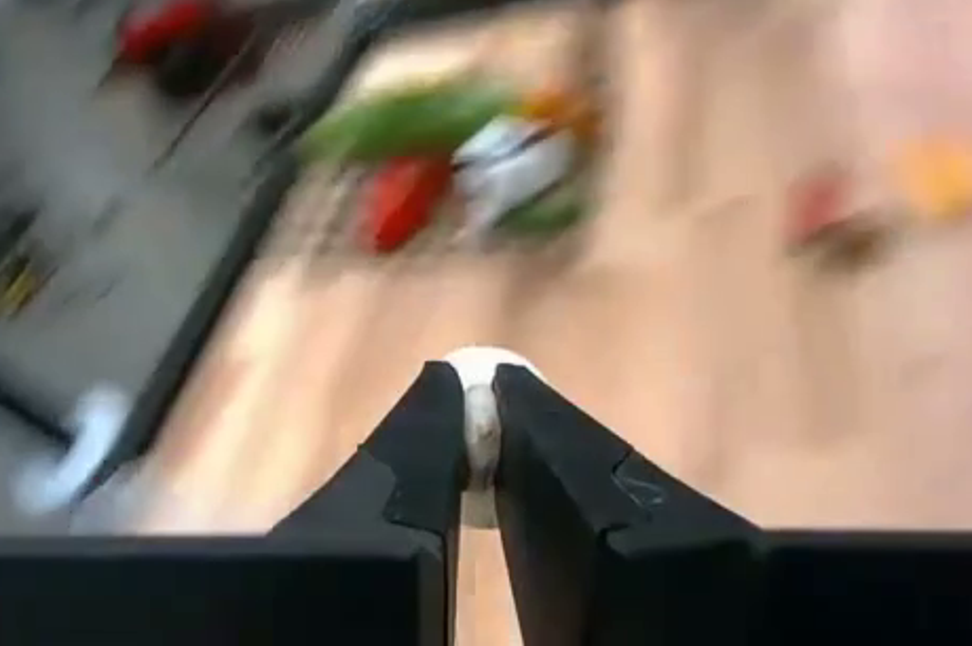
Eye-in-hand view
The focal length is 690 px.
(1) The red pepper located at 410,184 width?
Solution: Maybe 5.3 centimeters.
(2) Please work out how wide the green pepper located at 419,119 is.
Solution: Approximately 5.1 centimeters.
